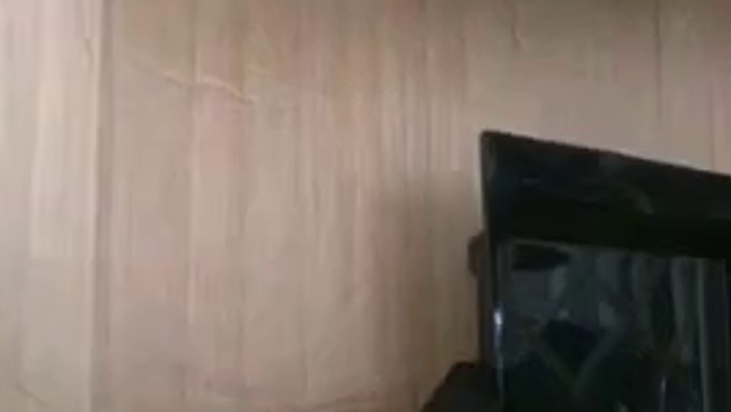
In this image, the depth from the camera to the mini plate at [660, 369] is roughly 0.116 meters.
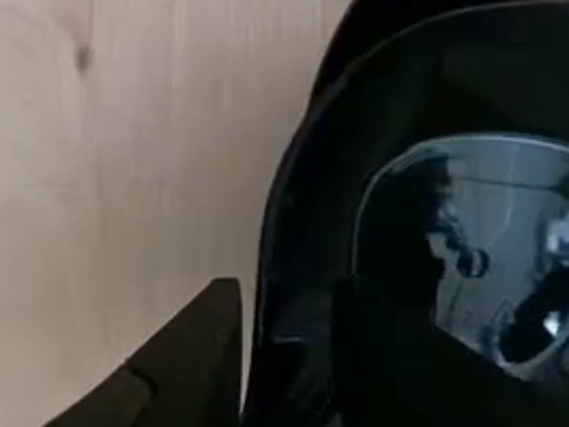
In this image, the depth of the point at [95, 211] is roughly 0.143 meters.
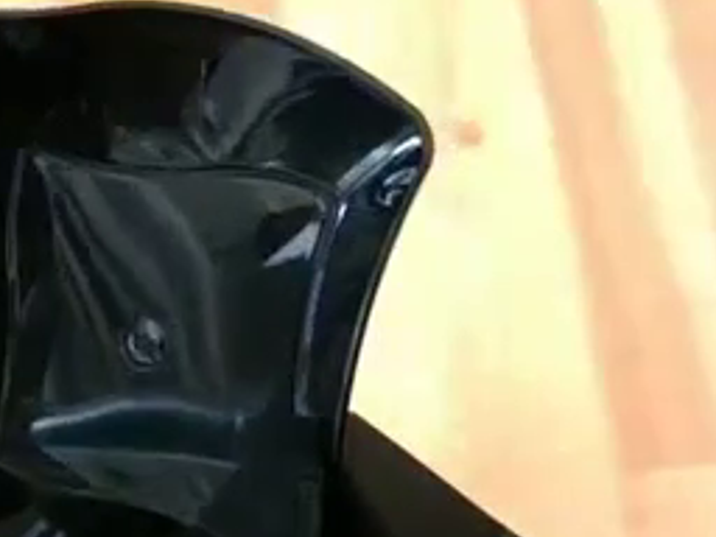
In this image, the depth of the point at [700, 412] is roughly 0.316 meters.
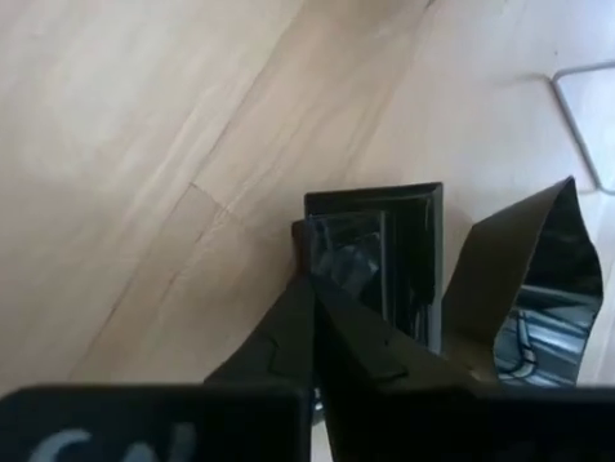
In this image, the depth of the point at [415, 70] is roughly 0.158 meters.
